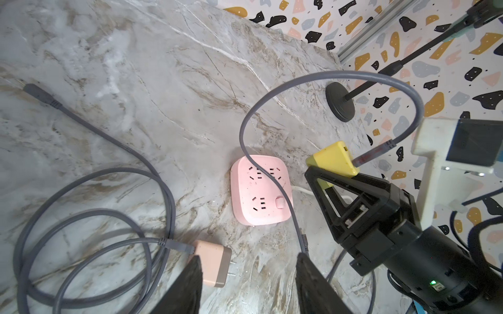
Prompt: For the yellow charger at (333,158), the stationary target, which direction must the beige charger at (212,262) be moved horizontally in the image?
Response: right

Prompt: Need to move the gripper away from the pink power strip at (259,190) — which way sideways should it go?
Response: left

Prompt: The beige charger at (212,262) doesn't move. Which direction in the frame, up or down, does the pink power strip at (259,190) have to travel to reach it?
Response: down

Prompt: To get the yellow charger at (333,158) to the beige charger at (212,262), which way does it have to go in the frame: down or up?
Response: down

